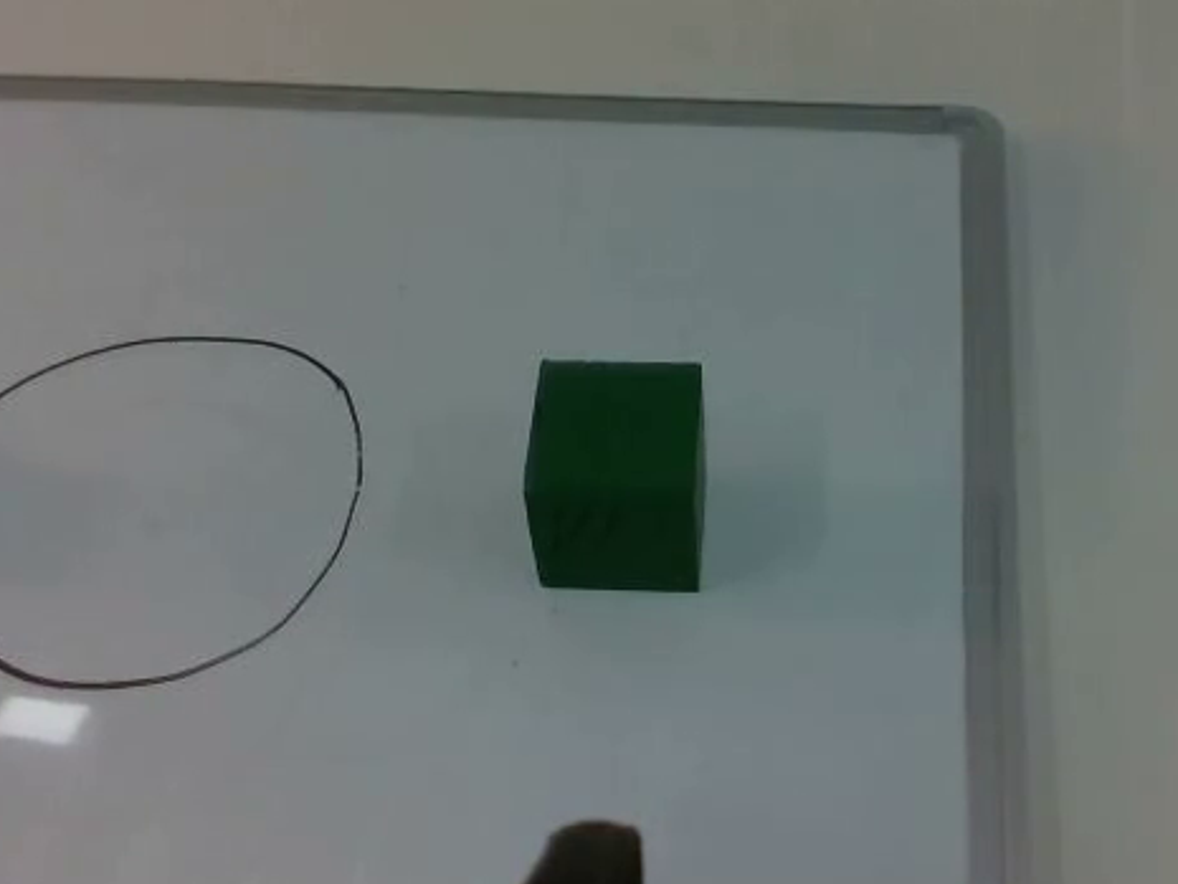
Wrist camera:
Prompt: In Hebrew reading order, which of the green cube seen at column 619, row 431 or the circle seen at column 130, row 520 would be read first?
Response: the green cube

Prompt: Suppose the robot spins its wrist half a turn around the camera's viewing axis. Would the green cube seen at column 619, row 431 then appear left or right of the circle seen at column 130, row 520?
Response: left

